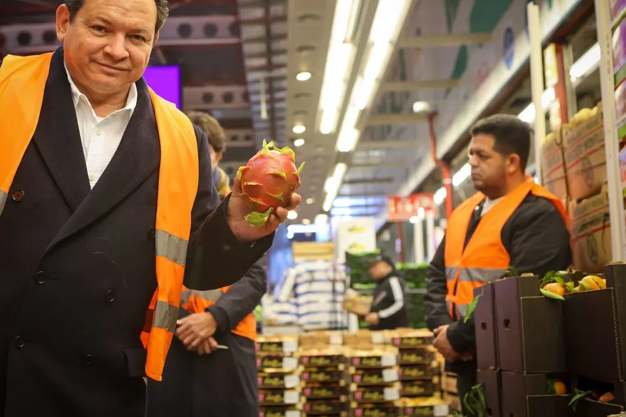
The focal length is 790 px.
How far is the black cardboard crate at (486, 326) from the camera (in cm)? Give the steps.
Opposite edges: (484, 285), (489, 369)
True size ≈ 37.7 cm
Size in the image = sqrt((489 - 484)^2 + (369 - 285)^2) = 84 px
Distance = focal length * true size / size in the image = 790 * 37.7 / 84 = 354.6 cm
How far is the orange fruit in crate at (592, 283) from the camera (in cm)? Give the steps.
Opposite edges: (578, 284), (606, 281)
True size ≈ 10.6 cm
Size in the image = sqrt((606 - 578)^2 + (284 - 281)^2) = 28 px
Distance = focal length * true size / size in the image = 790 * 10.6 / 28 = 299.1 cm
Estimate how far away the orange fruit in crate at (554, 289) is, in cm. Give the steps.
Opposite edges: (540, 289), (565, 292)
True size ≈ 10.1 cm
Size in the image = sqrt((565 - 540)^2 + (292 - 289)^2) = 25 px
Distance = focal length * true size / size in the image = 790 * 10.1 / 25 = 319.2 cm
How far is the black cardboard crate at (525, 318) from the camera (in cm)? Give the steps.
Opposite edges: (530, 275), (530, 373)
True size ≈ 36.9 cm
Size in the image = 373 - 275 = 98 px
Distance = focal length * true size / size in the image = 790 * 36.9 / 98 = 297.5 cm
